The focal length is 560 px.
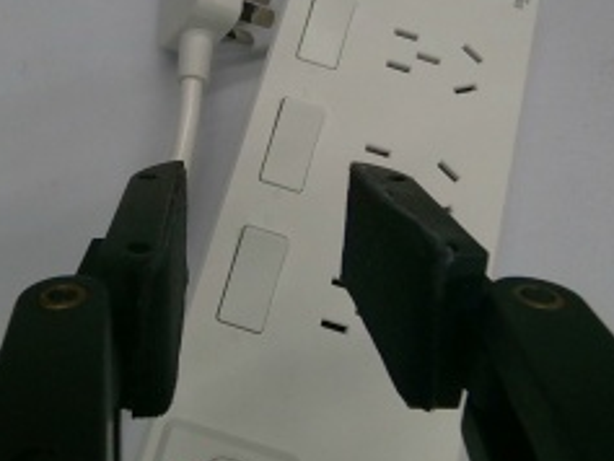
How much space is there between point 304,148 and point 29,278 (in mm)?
99

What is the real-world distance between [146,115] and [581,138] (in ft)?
0.528

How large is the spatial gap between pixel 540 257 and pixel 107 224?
0.150 metres

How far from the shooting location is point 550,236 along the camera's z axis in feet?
0.694

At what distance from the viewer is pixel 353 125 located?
0.596 ft

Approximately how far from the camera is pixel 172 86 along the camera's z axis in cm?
19.9

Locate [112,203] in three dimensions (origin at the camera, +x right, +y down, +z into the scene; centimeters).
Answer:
(-6.7, -0.9, 18.5)

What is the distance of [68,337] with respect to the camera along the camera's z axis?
0.209 ft

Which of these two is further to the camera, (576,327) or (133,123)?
(133,123)

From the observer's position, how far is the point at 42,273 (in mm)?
176

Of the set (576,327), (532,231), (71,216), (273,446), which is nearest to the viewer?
(576,327)

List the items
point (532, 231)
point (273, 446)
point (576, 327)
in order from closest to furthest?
point (576, 327)
point (273, 446)
point (532, 231)

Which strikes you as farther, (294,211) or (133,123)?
(133,123)

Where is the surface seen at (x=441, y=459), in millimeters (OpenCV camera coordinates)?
(37, 64, 166)

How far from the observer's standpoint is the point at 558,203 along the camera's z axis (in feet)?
0.706

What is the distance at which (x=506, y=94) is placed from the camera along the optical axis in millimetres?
194

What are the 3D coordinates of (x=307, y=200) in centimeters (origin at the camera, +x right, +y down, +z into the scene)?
(-0.1, -0.9, 17.3)

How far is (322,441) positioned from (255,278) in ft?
0.159

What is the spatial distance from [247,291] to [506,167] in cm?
9.2

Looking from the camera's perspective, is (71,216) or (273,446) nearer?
(273,446)

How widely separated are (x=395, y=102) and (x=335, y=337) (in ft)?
0.256

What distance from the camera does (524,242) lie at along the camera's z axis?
0.209 metres

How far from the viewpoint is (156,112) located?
19.5 centimetres
